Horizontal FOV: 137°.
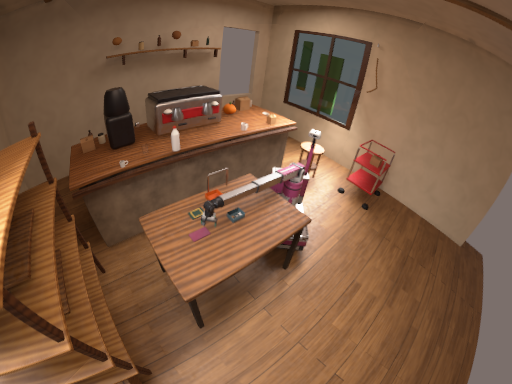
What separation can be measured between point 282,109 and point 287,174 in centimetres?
387.1

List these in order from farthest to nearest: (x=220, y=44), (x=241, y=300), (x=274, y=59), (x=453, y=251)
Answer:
1. (x=274, y=59)
2. (x=220, y=44)
3. (x=453, y=251)
4. (x=241, y=300)

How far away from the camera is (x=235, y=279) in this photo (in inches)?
88.38

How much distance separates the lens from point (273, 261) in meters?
2.497

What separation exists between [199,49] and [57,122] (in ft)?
10.817

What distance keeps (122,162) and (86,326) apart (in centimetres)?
159.0

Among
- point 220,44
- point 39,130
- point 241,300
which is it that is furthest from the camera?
point 220,44

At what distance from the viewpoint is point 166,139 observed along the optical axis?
8.047ft

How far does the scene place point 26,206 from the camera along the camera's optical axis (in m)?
0.931

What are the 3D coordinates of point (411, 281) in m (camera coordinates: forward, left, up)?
(2.307, -2.223, -1.280)

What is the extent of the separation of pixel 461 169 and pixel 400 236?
69.80 inches

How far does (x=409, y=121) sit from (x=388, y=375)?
400.8 centimetres

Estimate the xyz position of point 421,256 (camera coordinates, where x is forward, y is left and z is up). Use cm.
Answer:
(267.8, -272.8, -106.3)

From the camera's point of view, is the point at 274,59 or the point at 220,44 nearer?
the point at 220,44

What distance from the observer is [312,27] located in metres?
3.776

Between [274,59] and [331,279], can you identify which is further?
[274,59]

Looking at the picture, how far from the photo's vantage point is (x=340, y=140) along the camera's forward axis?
4.506m

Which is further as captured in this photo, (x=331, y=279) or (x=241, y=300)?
(x=331, y=279)

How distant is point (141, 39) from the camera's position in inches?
115.01

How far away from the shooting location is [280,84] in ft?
16.947

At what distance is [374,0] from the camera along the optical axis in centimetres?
210.2

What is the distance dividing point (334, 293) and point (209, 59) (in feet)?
16.496

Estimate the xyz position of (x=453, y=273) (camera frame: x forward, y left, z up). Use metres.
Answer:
(2.367, -3.396, -1.401)
